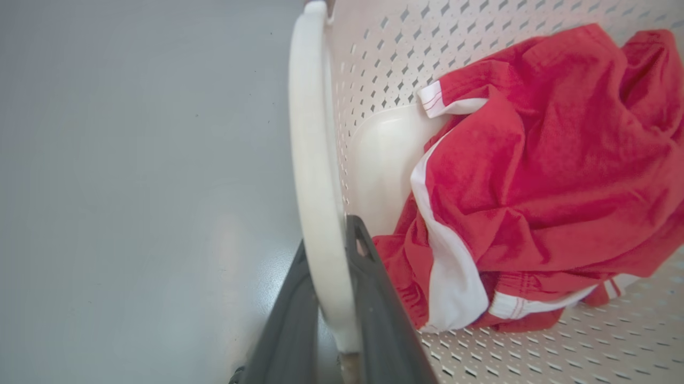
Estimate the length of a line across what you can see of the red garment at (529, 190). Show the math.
Actual size ≈ 19.5 cm
Endpoints: (529, 40), (529, 329)
Size in pixels = 329 - 40 = 289 px
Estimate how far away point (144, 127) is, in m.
0.370
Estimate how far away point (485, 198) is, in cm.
16.2
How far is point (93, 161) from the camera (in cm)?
35.6
